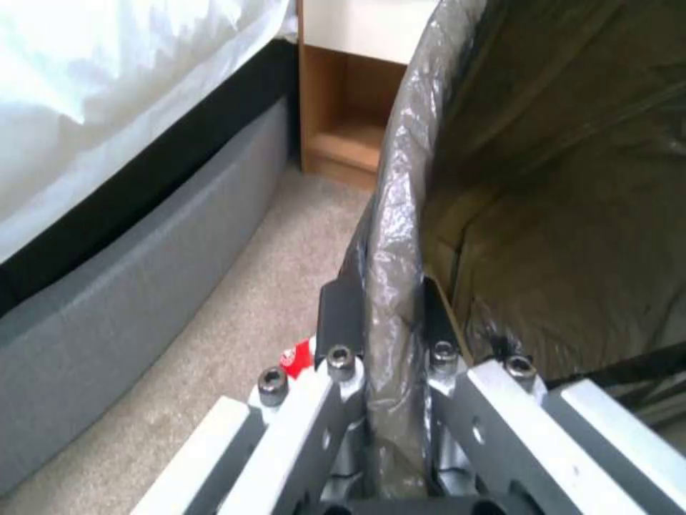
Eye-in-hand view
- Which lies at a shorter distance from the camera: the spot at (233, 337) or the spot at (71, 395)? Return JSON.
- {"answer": "spot at (71, 395)"}
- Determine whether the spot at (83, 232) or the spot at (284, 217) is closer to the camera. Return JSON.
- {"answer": "spot at (83, 232)"}
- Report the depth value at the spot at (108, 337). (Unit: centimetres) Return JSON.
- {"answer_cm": 52.3}
